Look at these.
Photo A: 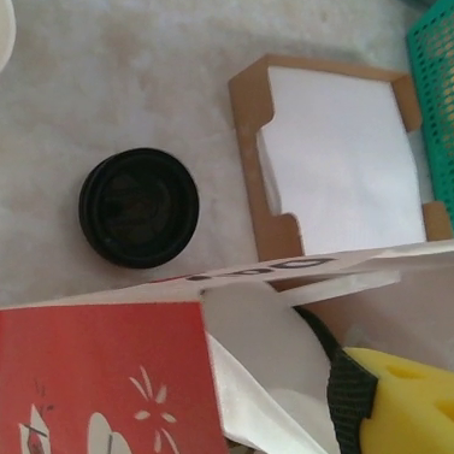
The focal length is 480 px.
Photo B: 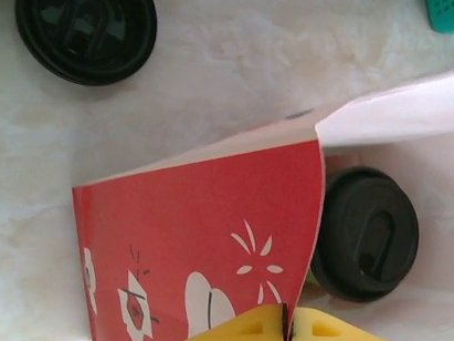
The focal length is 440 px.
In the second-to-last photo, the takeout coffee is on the left.
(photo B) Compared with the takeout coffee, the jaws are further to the left in the image.
